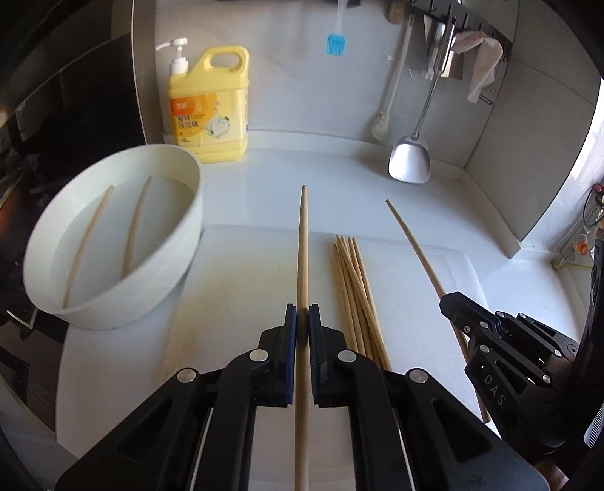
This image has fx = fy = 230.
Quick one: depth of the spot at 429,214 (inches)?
approx. 14.6 in

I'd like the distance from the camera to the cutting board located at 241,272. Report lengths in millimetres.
approx. 243 mm

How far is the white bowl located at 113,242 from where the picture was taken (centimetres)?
approx. 22.8 cm

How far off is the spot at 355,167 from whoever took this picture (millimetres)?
approx. 431 mm

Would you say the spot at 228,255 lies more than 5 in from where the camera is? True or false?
true

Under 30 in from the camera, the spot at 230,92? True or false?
true

